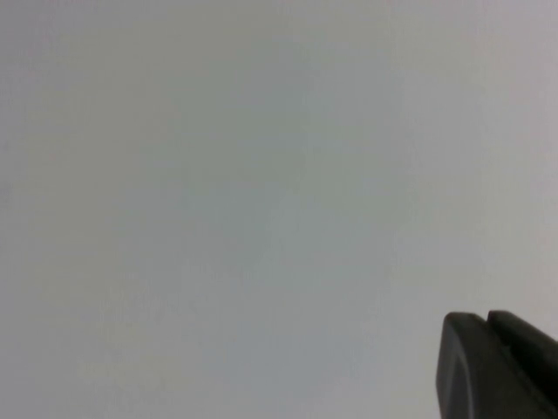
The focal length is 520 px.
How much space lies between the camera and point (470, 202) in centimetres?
48.4

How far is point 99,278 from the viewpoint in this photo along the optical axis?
47.2 centimetres

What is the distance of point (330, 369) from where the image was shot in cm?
49.8

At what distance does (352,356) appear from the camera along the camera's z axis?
49.8 cm

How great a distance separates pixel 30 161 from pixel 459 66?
1.251ft

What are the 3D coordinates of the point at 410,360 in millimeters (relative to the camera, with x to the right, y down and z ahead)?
(127, 136, 502)

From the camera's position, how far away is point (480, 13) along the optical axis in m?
0.464

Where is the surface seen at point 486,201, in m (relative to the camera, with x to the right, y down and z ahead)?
(0.193, -0.014, 0.486)

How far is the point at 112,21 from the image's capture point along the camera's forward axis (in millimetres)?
445

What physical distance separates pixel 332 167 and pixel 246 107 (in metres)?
0.092

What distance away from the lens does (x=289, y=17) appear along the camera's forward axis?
451 millimetres

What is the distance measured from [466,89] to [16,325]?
17.75 inches

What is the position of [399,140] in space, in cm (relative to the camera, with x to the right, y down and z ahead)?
(11.1, -6.7, 47.0)

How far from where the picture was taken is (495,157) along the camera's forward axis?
1.574 ft

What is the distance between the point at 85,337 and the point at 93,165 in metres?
0.155

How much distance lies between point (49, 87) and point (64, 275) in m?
0.162

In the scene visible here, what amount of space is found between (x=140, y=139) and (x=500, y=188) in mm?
326

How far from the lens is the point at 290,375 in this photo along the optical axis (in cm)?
49.7
